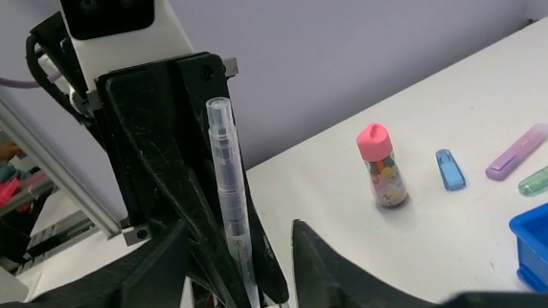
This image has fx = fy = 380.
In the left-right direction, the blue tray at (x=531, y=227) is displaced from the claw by 27.3 cm to the right.
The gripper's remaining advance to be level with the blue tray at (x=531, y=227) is 11.8 cm.
